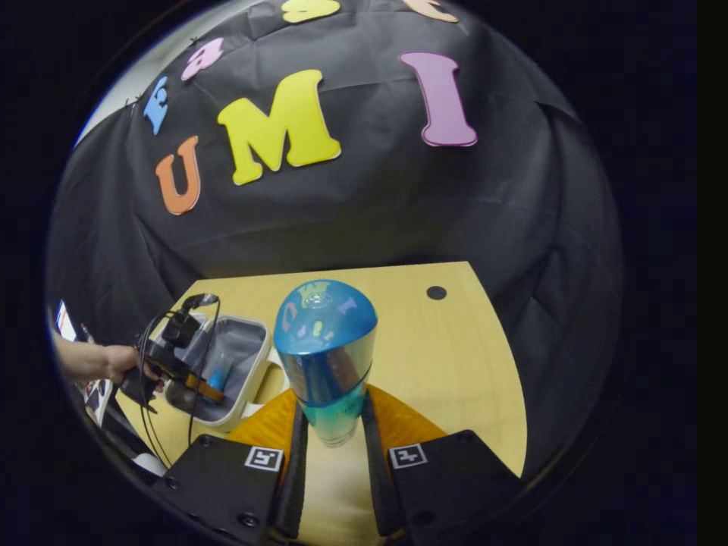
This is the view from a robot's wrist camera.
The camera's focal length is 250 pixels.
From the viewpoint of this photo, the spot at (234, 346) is 50.4 centimeters away.
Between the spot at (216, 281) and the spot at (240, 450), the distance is 97.8 centimeters.
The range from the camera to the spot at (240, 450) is 6.3 centimeters.
